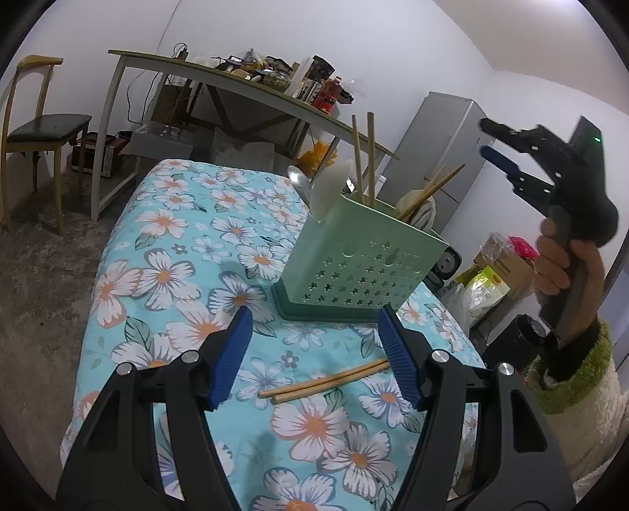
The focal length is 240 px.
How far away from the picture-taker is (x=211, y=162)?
41.21 inches

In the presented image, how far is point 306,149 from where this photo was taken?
1.912m

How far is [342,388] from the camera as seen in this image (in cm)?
19.9

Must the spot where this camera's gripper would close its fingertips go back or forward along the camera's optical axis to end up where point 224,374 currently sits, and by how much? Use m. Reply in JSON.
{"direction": "back", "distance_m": 0.056}

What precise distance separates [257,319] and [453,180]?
2.272 meters

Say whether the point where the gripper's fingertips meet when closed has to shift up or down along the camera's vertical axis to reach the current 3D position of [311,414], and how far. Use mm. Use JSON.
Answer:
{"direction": "down", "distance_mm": 100}

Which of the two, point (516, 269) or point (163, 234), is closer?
point (163, 234)

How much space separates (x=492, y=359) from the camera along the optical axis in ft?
4.136

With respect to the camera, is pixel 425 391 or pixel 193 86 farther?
pixel 193 86

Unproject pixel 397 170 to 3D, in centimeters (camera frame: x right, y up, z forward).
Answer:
(79.8, 77.9, 219.5)

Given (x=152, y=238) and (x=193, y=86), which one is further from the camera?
(x=193, y=86)

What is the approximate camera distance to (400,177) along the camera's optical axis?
7.014 feet

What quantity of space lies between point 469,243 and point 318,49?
7.411ft

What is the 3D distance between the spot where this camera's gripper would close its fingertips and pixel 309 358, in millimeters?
106

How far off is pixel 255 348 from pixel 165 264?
0.120 meters

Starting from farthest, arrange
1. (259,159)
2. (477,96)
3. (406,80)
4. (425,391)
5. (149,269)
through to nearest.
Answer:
(477,96) > (406,80) > (259,159) > (149,269) > (425,391)

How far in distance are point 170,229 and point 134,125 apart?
6.145 feet

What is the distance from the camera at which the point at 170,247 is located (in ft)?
0.752

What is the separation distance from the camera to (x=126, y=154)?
0.722 m

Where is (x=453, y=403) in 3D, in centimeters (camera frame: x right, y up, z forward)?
(3.9, -4.4, 5.0)

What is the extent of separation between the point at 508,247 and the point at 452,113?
1248mm

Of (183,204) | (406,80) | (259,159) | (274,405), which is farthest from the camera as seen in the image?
(406,80)

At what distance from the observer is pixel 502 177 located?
1747 mm

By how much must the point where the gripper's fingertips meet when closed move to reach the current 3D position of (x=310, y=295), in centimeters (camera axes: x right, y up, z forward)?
(-0.6, -1.2, 11.6)

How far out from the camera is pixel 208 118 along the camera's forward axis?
4.974 ft

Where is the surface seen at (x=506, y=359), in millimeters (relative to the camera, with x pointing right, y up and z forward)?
(1312, -755, 1139)

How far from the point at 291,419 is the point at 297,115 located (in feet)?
2.794
